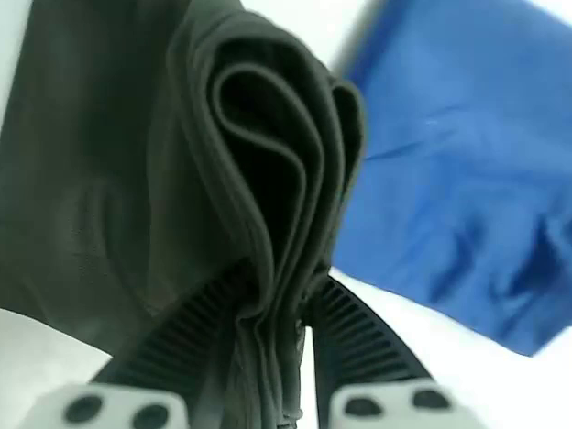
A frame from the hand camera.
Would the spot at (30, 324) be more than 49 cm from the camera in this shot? no
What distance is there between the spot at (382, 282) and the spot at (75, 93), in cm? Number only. 16.1
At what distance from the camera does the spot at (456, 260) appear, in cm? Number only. 20.1
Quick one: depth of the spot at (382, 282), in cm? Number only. 19.9
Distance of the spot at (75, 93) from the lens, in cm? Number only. 17.7
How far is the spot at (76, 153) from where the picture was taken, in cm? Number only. 18.3
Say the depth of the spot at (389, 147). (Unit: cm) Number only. 17.8
